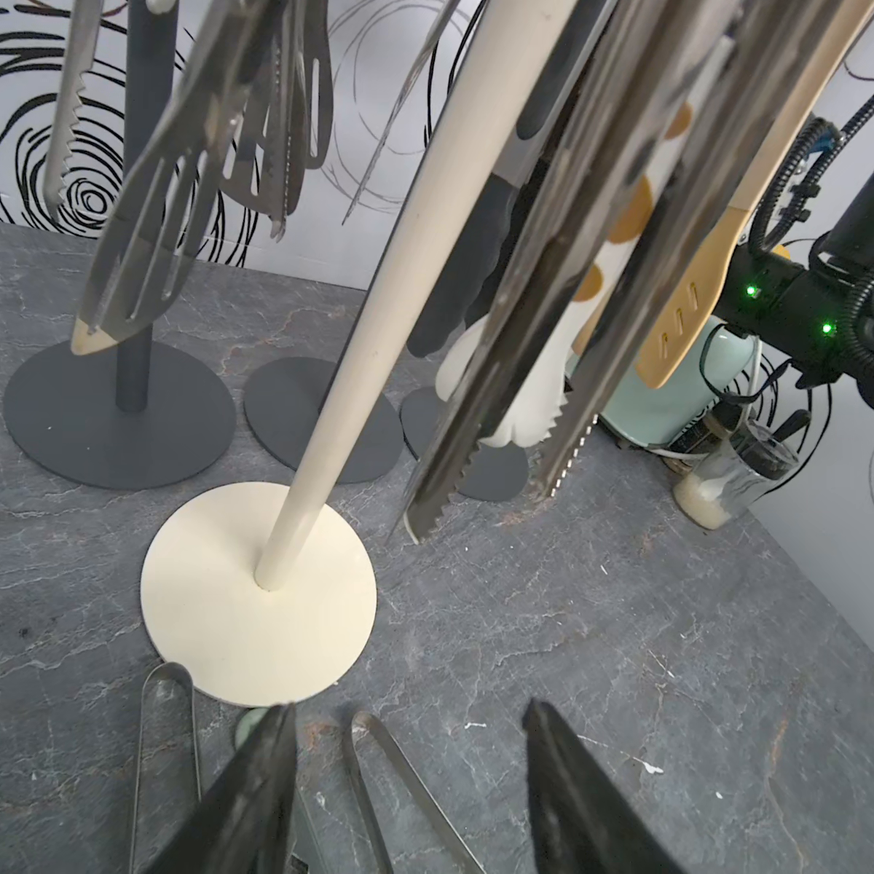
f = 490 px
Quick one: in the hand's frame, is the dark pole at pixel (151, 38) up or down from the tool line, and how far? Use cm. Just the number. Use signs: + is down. -13.7
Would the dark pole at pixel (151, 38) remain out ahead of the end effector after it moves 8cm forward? Yes
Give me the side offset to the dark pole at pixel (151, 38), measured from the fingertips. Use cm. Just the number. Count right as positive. -10.7
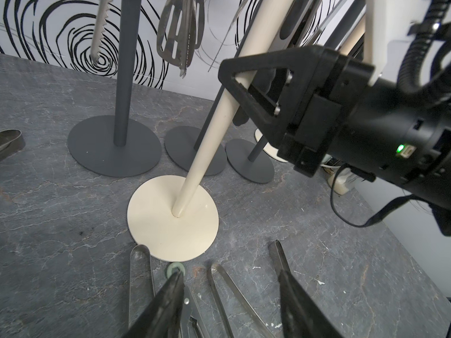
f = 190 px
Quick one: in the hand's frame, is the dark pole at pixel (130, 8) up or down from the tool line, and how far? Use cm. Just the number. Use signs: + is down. -14.0
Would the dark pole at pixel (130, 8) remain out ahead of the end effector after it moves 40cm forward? No
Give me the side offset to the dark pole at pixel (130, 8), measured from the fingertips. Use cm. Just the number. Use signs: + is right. -10.6
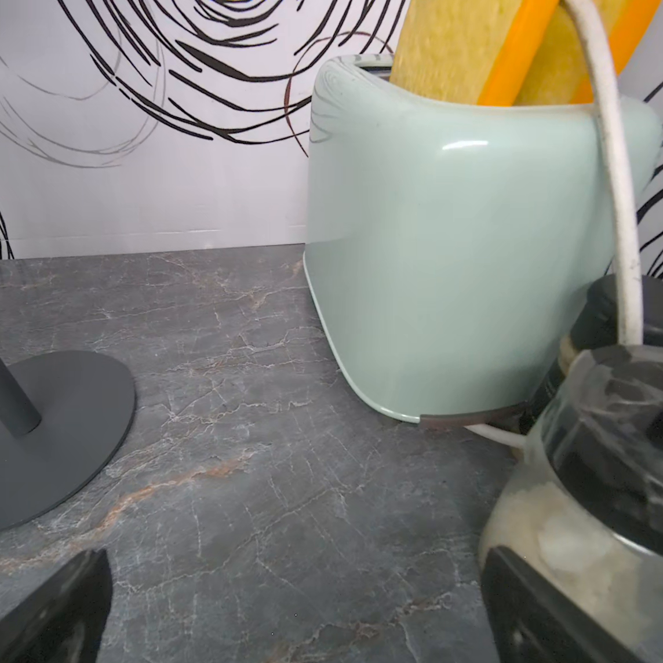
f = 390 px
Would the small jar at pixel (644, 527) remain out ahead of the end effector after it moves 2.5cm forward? No
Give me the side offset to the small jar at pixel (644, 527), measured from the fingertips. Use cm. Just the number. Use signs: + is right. +9.8
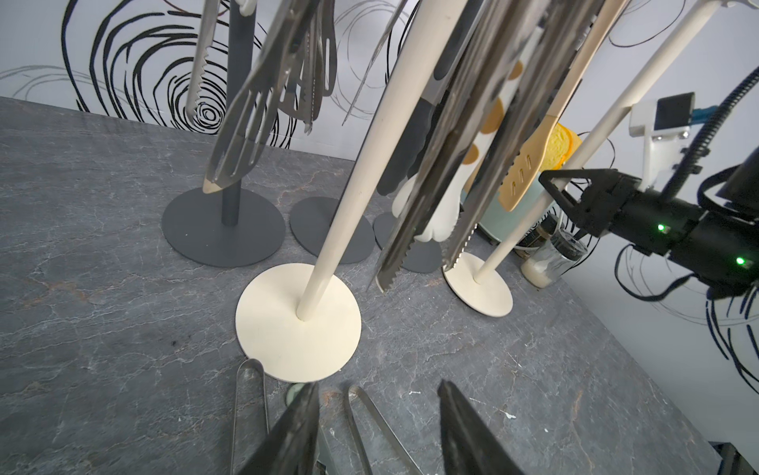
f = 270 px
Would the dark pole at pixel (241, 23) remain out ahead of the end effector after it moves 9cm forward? Yes
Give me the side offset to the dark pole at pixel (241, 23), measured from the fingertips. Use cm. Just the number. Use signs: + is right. -10.8
